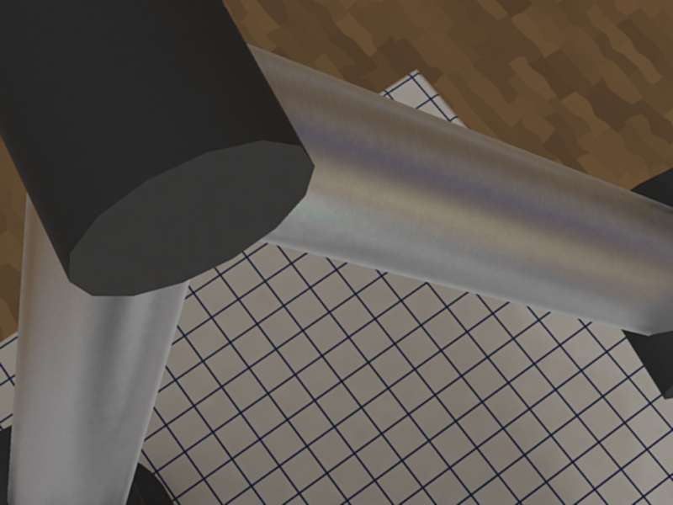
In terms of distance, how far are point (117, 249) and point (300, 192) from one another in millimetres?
48

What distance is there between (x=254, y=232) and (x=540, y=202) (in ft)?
0.362

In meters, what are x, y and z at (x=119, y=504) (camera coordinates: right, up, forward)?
(-0.085, -0.099, 0.547)

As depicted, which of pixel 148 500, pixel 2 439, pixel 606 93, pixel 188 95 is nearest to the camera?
pixel 188 95

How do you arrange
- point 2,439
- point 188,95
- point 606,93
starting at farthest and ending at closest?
point 606,93
point 2,439
point 188,95

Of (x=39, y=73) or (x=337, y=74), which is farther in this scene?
(x=337, y=74)

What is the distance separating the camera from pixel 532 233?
416mm

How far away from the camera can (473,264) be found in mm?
409

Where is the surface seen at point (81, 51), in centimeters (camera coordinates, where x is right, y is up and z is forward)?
(-5.6, 4.4, 30.5)

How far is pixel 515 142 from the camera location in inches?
59.21

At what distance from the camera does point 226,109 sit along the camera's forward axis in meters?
0.303

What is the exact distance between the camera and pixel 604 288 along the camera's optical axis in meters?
0.454

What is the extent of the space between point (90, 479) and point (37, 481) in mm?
23

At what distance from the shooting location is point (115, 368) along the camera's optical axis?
0.410m

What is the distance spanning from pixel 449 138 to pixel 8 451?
0.268 meters

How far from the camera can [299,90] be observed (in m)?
0.346

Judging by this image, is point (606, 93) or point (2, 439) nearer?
point (2, 439)

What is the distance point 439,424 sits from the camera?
0.699 m

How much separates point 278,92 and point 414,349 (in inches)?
15.31

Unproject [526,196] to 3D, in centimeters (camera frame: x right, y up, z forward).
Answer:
(5.6, 1.7, 41.3)

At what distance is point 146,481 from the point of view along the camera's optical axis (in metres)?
0.654

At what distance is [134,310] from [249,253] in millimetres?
357
